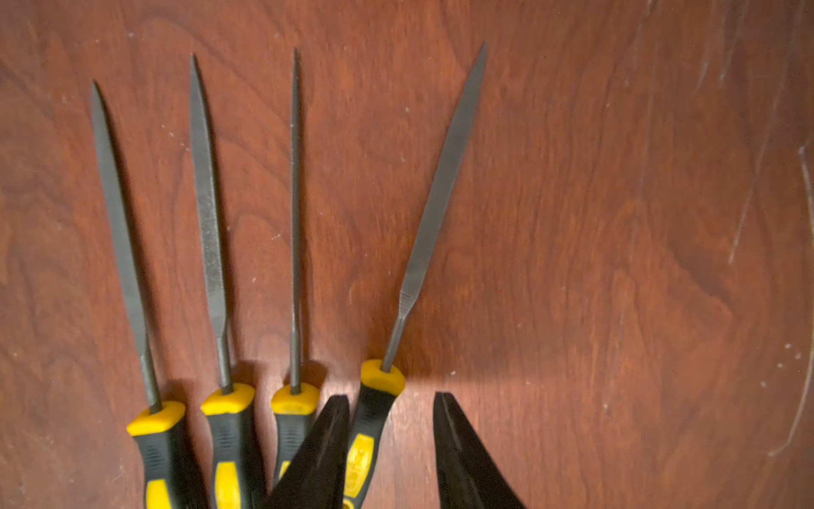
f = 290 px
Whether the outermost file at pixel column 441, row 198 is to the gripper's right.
yes
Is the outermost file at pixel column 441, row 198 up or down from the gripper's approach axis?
up
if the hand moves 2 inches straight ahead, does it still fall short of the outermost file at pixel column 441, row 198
no
